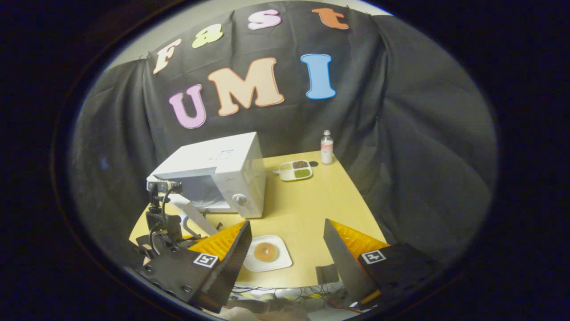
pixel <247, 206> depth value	16.8 inches
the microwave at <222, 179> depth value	14.4 inches
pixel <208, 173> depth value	15.0 inches
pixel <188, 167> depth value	15.3 inches
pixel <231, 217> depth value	19.1 inches
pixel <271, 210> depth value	19.7 inches
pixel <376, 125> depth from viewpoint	28.4 inches
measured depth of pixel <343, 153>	33.3 inches
